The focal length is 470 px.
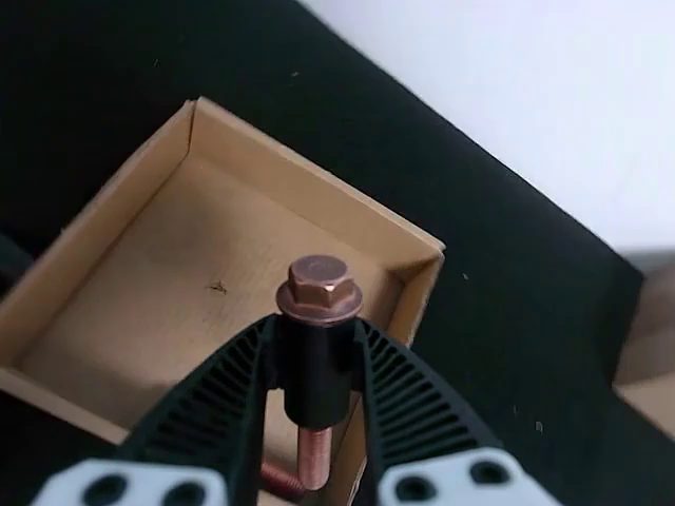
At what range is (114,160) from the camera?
272mm

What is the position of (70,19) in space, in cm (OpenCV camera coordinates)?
(-17.9, -15.0, 30.5)

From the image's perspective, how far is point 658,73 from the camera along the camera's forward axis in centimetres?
28.3

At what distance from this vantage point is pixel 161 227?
0.852 feet

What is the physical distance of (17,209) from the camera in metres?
0.240

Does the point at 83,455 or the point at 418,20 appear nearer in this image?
the point at 83,455

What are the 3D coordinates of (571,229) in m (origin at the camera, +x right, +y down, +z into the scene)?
(0.177, -0.019, 0.381)

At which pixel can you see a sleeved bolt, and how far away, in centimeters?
(319,296), 11.5 centimeters

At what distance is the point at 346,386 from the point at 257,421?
0.036 m

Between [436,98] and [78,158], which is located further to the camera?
[436,98]

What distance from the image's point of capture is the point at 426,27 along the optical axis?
0.337 m

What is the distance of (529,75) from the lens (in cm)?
32.3

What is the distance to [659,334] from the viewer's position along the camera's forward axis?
32.0 centimetres

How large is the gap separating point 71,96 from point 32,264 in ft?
0.360

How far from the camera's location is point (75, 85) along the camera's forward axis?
0.285m

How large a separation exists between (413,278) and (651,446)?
19.6 centimetres

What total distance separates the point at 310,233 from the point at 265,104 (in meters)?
0.104

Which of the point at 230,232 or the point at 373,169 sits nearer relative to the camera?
the point at 230,232
